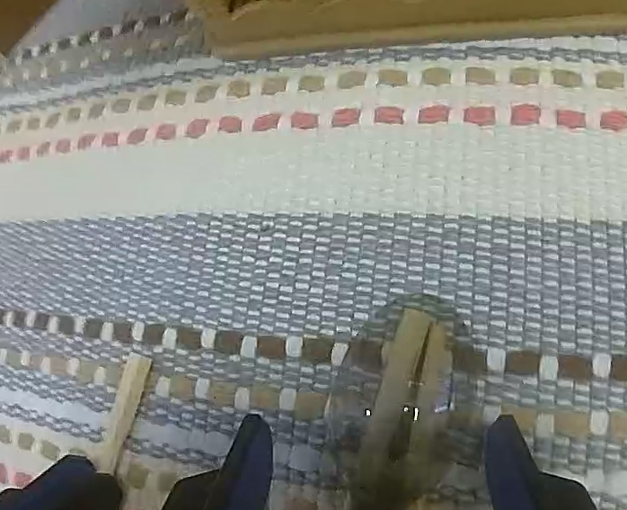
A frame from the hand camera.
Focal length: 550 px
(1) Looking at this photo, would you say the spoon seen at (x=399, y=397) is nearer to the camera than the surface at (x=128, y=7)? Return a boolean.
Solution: True
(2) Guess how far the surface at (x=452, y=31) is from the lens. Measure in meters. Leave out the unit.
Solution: 0.157
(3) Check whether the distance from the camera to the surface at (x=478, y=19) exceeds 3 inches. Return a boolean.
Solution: True
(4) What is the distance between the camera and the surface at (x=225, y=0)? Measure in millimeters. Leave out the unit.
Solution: 162
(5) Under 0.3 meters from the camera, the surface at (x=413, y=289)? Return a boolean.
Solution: True
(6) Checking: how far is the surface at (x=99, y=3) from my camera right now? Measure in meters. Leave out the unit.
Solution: 0.232
